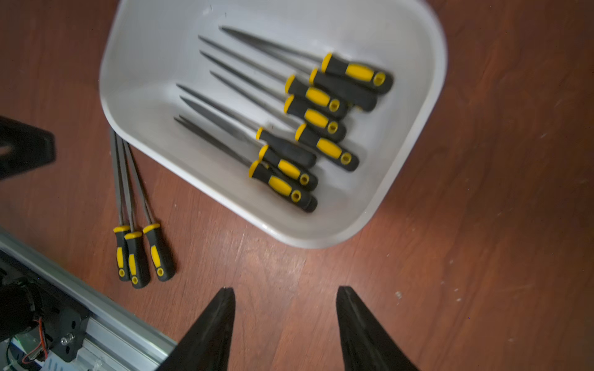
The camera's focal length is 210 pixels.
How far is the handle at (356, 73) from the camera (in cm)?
17.6
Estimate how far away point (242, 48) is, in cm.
21.0
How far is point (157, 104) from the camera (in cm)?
22.8
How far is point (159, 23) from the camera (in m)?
0.199
